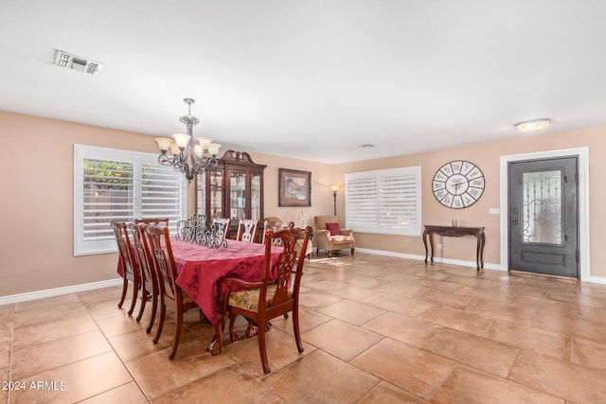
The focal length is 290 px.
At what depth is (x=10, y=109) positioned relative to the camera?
3574 millimetres

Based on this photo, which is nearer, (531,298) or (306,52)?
(306,52)

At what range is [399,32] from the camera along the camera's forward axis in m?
2.04

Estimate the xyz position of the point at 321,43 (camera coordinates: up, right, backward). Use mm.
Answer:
(1215, 141, -2180)

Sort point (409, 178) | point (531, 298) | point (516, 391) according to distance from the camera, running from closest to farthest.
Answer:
point (516, 391) → point (531, 298) → point (409, 178)

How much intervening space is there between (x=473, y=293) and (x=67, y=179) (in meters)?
5.93

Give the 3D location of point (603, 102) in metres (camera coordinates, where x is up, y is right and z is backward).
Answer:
(1.18, 3.56, -3.38)

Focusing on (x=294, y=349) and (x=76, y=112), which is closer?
(x=294, y=349)

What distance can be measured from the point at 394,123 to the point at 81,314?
15.4 feet

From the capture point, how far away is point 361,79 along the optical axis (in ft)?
9.15

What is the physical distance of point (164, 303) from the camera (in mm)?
2557

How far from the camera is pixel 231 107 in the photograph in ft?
11.8

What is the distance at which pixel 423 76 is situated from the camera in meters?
2.71

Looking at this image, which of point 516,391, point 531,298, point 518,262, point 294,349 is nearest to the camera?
point 516,391

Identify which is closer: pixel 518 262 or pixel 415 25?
pixel 415 25

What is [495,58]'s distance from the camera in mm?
2391

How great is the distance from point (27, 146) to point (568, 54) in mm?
5989

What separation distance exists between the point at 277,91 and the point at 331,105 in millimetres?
752

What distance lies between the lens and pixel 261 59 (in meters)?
2.42

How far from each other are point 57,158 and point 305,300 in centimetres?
394

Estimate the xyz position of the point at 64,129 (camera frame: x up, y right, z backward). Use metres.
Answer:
(1.03, -3.37, -4.04)

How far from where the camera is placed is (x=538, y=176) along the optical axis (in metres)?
5.04

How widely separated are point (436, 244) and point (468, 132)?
258 cm
